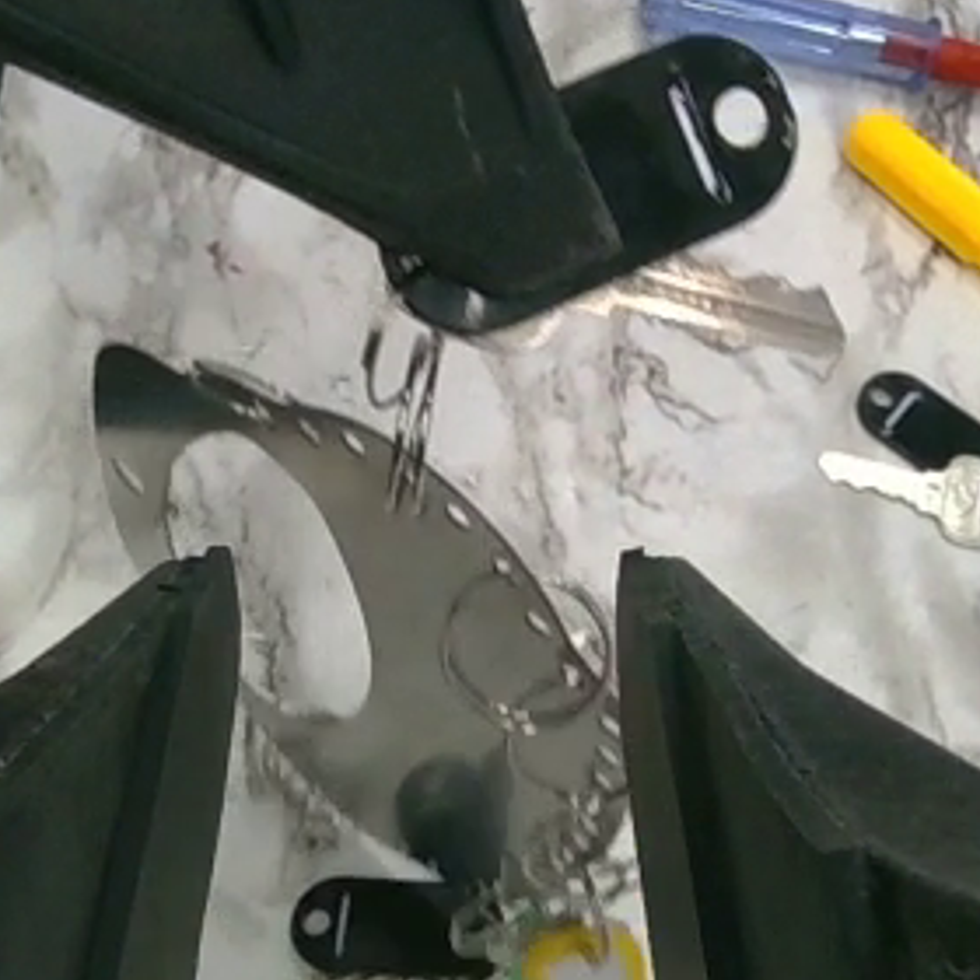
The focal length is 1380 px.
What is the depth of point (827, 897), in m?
0.062
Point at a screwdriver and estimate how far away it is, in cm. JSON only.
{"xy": [890, 155], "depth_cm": 41.6}
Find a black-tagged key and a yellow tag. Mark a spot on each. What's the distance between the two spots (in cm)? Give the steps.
Black-tagged key: pixel (362, 925), depth ≈ 31.3 cm
Yellow tag: pixel (586, 978), depth ≈ 31.1 cm
Difference in the image plane ≈ 5.2 cm
Depth difference = 31.3 - 31.1 = 0.2 cm
Distance = sqrt(difference in the image plane^2 + depth difference^2) = sqrt(5.2^2 + 0.2^2) = 5.2 cm
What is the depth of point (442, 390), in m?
0.385
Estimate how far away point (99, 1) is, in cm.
13.2
